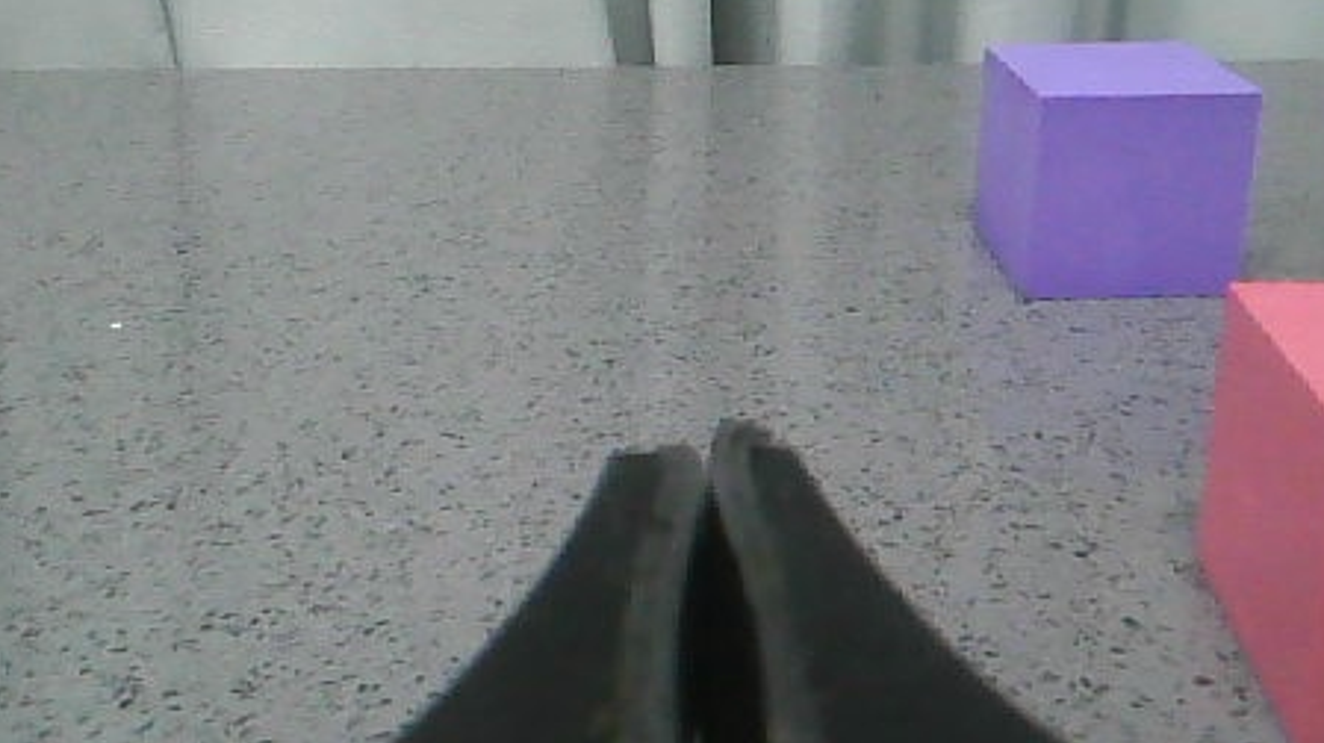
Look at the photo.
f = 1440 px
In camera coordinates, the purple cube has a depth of 39.2 cm.
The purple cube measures 8.0 cm across.
